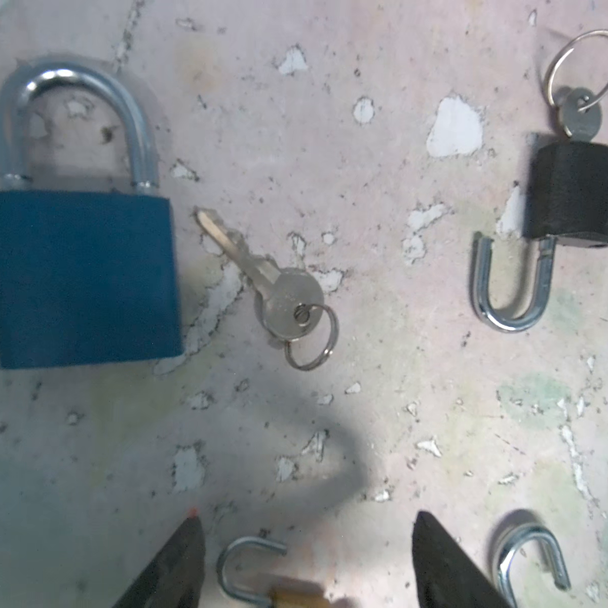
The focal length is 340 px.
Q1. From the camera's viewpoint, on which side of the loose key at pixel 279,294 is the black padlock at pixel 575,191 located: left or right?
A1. Right.

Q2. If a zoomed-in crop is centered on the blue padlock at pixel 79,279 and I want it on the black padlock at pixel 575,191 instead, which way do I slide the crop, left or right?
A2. Right.

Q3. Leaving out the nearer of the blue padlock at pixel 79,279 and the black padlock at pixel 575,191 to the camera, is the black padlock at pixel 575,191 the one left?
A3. Yes.

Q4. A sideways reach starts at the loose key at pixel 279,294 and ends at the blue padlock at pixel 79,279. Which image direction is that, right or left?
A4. Left.

